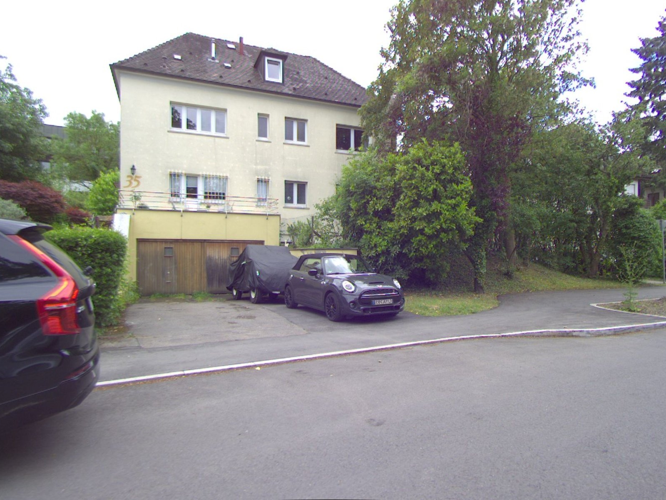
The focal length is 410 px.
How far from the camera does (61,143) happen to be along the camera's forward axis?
39.0 meters

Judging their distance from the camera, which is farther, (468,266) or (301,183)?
(301,183)

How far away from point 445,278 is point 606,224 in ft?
34.1

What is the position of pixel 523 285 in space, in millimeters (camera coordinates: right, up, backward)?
(7211, -1284, -15483)

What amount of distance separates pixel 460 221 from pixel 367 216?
2778 mm

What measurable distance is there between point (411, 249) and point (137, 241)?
9.97m

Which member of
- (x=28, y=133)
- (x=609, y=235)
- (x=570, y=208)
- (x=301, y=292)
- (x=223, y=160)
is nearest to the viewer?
(x=301, y=292)

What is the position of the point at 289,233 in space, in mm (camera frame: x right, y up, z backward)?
(-1785, 658, -16950)

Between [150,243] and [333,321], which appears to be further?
[150,243]

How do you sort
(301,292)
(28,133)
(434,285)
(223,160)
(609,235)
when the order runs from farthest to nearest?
(609,235) > (223,160) > (28,133) > (434,285) > (301,292)

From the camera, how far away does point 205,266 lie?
16.0m

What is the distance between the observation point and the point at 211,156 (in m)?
18.2

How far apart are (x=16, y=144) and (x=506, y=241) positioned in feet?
61.9

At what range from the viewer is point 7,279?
106 inches

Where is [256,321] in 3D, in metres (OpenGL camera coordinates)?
(-1.52, -1.36, -8.14)

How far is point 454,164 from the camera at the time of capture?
12313 mm

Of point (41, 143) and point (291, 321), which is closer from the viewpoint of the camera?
point (291, 321)

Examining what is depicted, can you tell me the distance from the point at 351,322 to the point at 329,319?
0.63 m

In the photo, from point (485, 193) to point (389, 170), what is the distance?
3.32 meters

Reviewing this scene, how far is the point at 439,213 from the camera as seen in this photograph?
37.8ft

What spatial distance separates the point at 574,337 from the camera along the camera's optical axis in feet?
23.8

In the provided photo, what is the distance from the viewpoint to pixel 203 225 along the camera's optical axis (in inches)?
628

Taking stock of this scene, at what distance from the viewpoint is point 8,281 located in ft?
8.99
